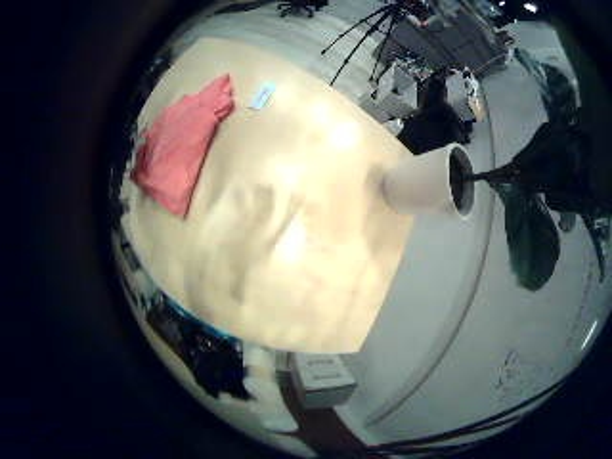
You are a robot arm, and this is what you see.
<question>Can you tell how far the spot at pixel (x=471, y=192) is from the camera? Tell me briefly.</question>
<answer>The depth of the spot at pixel (x=471, y=192) is 0.343 metres.</answer>
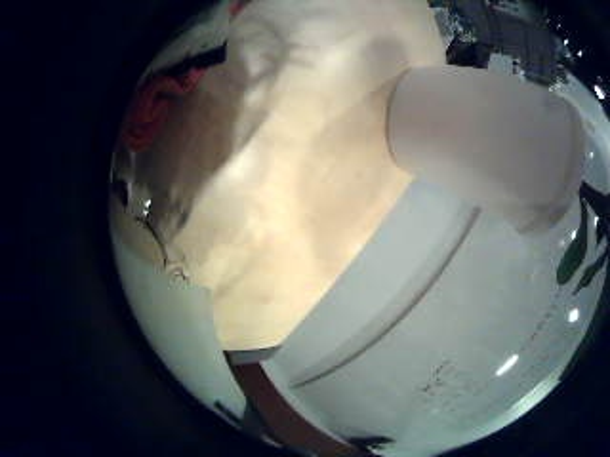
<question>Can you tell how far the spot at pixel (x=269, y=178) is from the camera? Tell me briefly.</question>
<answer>The depth of the spot at pixel (x=269, y=178) is 0.105 metres.</answer>
